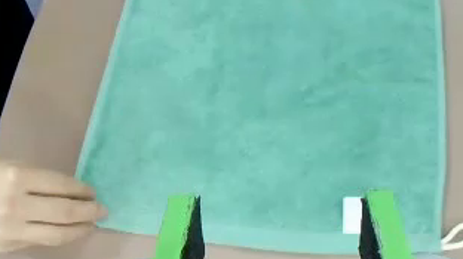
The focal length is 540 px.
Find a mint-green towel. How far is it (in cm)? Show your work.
Position in the image: (273, 85)
Edge pixels: (101, 82), (444, 100)
Apparent span = sqrt((444 - 101)^2 + (100 - 82)^2) = 343 px
Real span: about 33.7 cm
Distance = focal length * real span / apparent span = 540 * 33.7 / 343 = 53.1 cm
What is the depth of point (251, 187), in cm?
46.7
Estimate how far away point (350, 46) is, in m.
0.520
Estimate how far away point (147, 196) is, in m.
0.472
